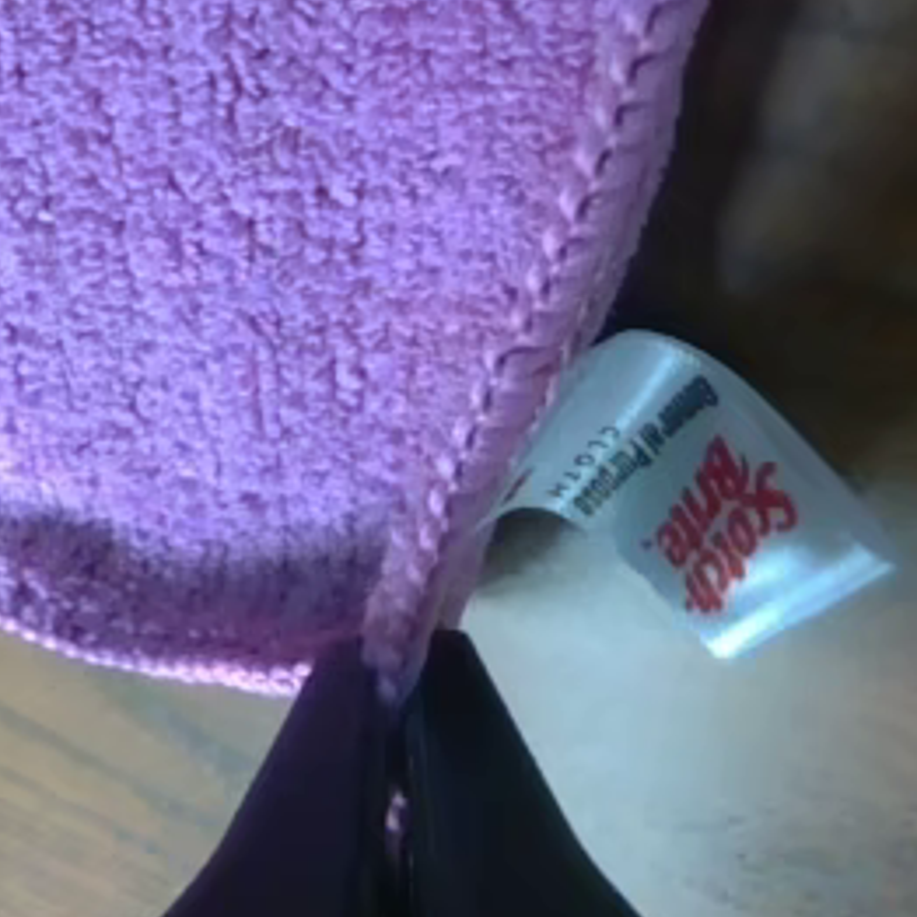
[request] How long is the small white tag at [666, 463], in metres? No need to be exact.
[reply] 0.03 m
